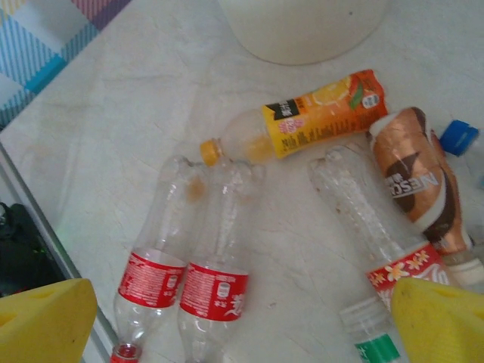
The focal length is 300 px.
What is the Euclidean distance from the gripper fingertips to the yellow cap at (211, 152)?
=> ~25.7 cm
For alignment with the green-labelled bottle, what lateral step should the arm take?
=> 11.2 cm to the right
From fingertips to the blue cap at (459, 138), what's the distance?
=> ~28.4 cm
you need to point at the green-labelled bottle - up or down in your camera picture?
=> down
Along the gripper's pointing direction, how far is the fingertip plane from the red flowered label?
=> ~11.6 cm
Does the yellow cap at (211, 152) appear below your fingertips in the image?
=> no
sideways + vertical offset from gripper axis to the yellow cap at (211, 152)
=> 3.3 cm to the left, 4.6 cm down
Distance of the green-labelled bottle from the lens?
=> ~24.3 cm
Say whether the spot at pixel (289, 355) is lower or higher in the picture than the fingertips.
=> lower
